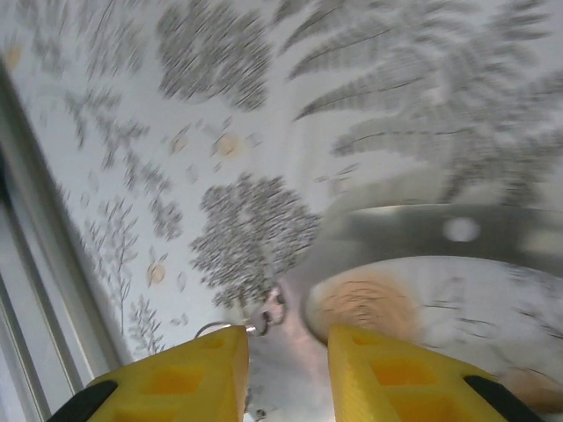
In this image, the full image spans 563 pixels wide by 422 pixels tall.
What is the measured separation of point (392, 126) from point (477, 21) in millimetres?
47

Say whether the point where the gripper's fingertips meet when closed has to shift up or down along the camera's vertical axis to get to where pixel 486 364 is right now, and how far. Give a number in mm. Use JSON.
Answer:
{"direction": "down", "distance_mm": 18}

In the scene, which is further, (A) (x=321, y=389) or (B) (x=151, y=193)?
(B) (x=151, y=193)

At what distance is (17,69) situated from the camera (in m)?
0.210

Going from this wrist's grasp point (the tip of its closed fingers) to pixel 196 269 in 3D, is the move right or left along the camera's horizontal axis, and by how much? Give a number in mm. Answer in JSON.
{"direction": "left", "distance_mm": 42}

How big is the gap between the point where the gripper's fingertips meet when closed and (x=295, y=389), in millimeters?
63

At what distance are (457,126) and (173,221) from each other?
0.129 m

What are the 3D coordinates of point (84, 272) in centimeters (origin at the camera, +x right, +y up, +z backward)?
(-10.9, -3.3, -18.6)

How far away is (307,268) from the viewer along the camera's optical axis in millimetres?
142

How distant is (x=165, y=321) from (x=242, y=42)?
0.447ft

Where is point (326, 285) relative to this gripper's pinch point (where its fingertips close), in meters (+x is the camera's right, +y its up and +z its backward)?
(0.016, 0.005, -0.046)

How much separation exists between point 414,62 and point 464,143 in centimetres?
3.6

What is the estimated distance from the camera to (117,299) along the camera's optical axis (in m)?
0.176

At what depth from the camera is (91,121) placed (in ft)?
0.611

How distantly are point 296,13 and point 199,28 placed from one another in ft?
0.162

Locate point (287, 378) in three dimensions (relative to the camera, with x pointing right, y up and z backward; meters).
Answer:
(0.001, -0.070, -0.143)

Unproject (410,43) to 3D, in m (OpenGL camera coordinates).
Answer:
(0.049, 0.065, -0.132)

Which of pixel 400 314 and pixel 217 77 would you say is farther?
pixel 217 77

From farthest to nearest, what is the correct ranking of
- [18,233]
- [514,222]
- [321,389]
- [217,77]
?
1. [18,233]
2. [217,77]
3. [321,389]
4. [514,222]

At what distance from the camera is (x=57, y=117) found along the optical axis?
0.196 meters

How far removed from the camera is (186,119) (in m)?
0.165

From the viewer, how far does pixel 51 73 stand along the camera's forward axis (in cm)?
19.9

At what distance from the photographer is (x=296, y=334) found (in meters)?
0.143

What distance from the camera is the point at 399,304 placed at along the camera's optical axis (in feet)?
0.425

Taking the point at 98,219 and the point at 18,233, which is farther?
the point at 18,233

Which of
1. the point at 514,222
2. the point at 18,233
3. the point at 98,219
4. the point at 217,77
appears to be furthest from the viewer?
the point at 18,233

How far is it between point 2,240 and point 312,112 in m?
0.206
